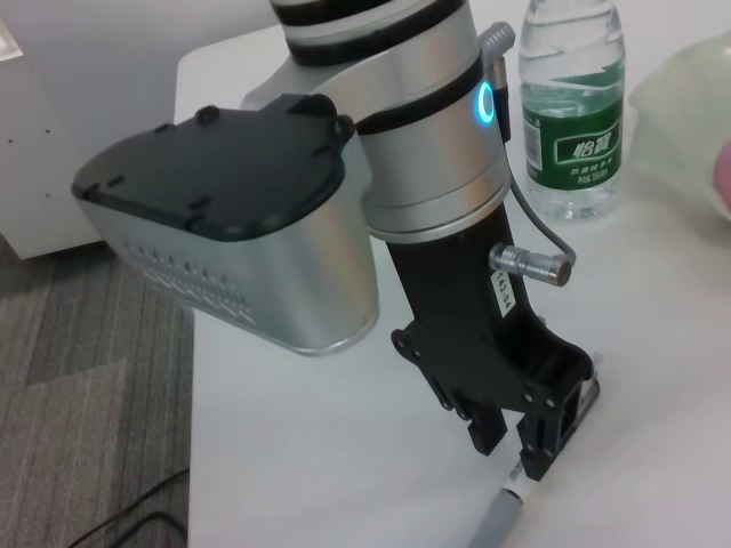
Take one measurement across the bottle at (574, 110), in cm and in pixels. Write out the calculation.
Physical size ≈ 5.6 cm
Endpoints: (523, 110), (621, 110)
Size in pixels = 621 − 523 = 98 px
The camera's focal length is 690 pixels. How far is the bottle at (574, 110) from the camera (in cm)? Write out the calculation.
Distance = focal length × physical size ÷ size in pixels = 690 × 5.6 ÷ 98 = 39.4 cm
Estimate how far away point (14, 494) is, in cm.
133.9
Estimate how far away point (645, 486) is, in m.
0.32
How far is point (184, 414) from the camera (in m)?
1.39
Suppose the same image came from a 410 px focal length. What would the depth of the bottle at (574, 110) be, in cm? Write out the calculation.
Distance = focal length × physical size ÷ size in pixels = 410 × 5.6 ÷ 98 = 23.4 cm
